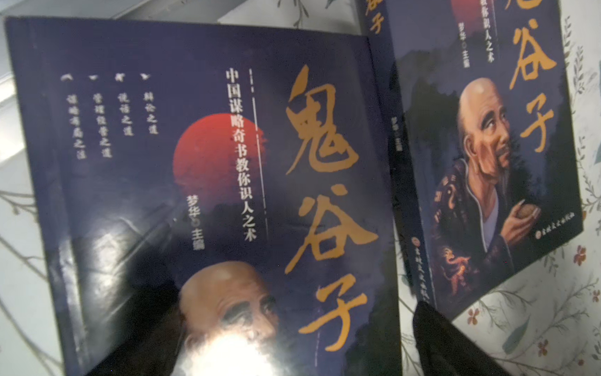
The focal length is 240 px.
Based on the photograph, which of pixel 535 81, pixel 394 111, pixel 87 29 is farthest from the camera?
pixel 535 81

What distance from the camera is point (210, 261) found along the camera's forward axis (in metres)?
0.10

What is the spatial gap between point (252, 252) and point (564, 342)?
27.9 cm

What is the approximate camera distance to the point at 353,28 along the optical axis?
5.04 inches

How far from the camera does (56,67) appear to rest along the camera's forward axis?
79mm

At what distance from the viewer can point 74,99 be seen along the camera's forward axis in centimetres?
8.1

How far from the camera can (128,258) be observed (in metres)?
0.09

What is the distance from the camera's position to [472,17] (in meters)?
0.12

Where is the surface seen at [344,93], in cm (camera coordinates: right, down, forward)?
(2.1, -4.3, 11.4)

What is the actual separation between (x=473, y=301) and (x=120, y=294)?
0.18 m

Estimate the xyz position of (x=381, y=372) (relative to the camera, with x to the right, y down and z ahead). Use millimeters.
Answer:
(44, 94, 133)

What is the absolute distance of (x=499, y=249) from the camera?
0.489ft

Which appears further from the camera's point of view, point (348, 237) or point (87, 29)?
point (348, 237)

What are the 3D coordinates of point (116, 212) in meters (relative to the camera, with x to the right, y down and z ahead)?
(-0.070, 0.008, 0.088)

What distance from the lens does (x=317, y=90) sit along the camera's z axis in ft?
0.36

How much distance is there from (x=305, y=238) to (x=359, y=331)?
2.28 inches

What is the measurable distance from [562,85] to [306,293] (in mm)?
209

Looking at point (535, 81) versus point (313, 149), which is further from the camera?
point (535, 81)

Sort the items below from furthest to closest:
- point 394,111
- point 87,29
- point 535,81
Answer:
point 535,81, point 394,111, point 87,29

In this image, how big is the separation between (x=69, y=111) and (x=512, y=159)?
220 millimetres

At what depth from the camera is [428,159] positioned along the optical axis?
121 millimetres

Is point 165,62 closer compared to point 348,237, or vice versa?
point 165,62

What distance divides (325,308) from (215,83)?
10.9 cm
